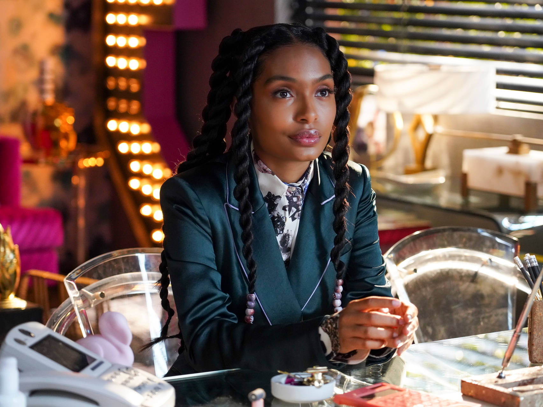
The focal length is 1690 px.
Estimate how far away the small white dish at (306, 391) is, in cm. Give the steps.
Edge pixels: (271, 387), (334, 387)
Real size ≈ 8.8 cm
Apparent size = 334 − 271 = 63 px
Depth = focal length × real size / apparent size = 1690 × 8.8 / 63 = 236.1 cm
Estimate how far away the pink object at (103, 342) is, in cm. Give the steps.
Edge pixels: (76, 341), (131, 341)
Real size ≈ 7.6 cm
Apparent size = 131 − 76 = 55 px
Depth = focal length × real size / apparent size = 1690 × 7.6 / 55 = 233.5 cm
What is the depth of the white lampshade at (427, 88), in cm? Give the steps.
Edge pixels: (374, 82), (495, 82)
Real size ≈ 26.8 cm
Apparent size = 495 − 374 = 121 px
Depth = focal length × real size / apparent size = 1690 × 26.8 / 121 = 374.3 cm
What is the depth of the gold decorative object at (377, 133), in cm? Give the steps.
Edge pixels: (375, 84), (375, 169)
Real size ≈ 23.6 cm
Apparent size = 169 − 84 = 85 px
Depth = focal length × real size / apparent size = 1690 × 23.6 / 85 = 469.2 cm
